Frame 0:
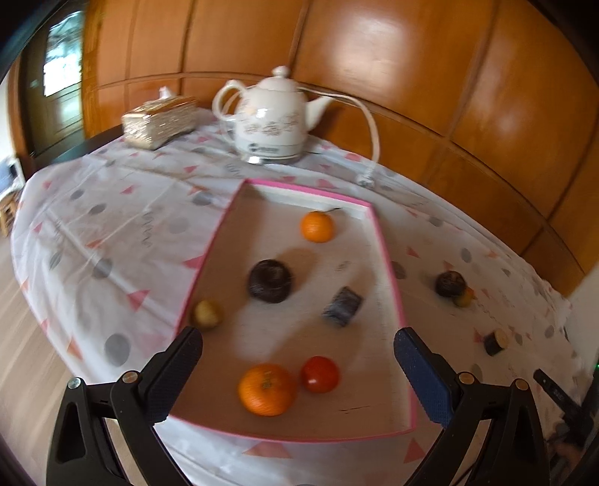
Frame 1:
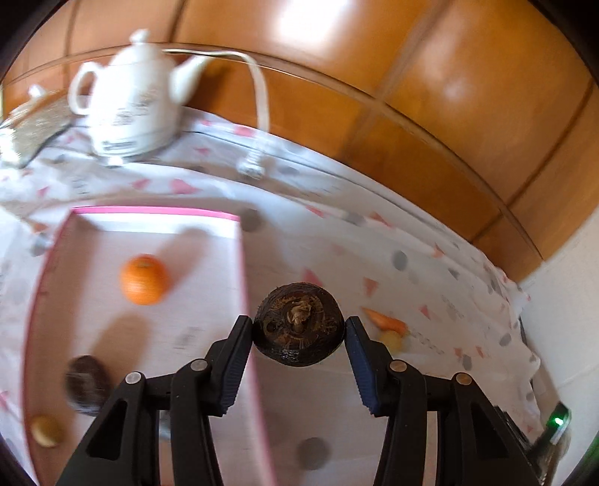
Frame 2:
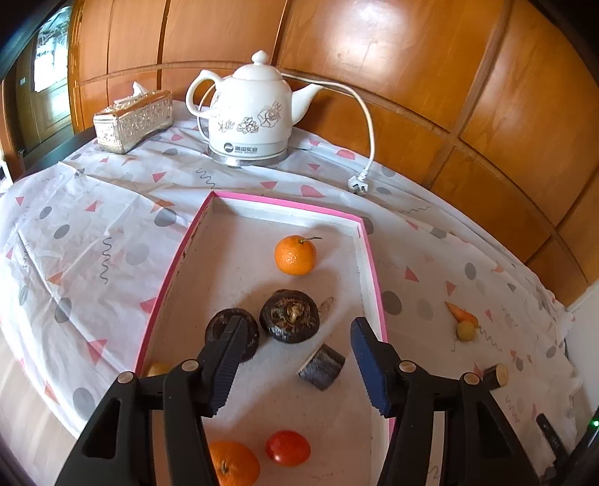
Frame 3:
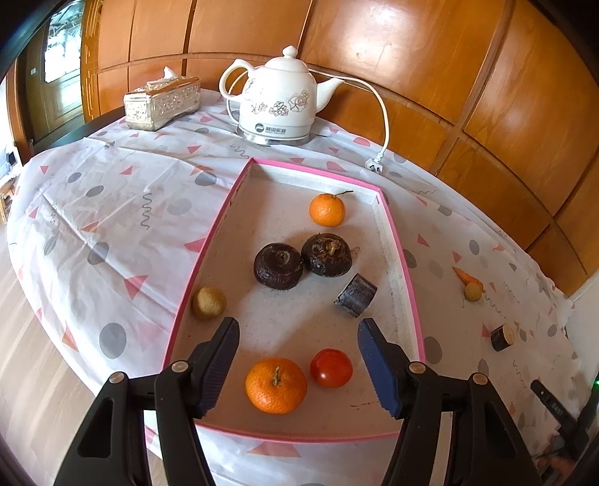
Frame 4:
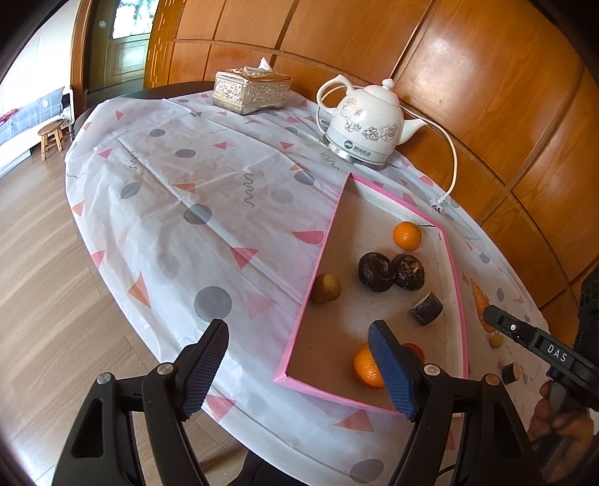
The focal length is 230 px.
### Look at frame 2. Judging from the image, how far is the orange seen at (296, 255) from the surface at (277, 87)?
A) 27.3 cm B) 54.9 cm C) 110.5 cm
A

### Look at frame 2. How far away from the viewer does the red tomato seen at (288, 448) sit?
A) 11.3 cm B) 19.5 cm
A

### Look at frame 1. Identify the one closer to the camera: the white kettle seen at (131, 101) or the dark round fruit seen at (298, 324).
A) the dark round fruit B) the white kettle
A

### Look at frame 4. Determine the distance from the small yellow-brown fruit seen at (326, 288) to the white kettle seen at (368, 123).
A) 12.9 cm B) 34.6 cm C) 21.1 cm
B

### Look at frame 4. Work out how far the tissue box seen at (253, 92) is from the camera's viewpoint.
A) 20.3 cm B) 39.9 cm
B

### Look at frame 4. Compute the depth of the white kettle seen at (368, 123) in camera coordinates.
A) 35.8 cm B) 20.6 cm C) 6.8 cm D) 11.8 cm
A

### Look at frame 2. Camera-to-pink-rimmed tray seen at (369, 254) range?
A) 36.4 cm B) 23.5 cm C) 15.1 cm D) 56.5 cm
B

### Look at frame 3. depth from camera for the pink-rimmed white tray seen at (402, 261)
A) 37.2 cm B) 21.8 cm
B

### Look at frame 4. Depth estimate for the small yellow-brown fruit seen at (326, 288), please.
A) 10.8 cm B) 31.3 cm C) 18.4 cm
C

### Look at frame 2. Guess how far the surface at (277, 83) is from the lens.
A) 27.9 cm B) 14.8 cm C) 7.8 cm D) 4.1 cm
A

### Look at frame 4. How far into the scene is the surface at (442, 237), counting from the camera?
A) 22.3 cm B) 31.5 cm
B

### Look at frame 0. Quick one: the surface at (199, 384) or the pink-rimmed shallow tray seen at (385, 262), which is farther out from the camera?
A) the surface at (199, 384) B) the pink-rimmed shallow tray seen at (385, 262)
B

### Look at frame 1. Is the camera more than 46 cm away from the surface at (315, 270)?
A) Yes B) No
B

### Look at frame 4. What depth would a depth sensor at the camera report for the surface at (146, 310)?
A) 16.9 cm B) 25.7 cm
A

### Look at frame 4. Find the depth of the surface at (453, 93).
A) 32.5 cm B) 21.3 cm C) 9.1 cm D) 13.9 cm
A

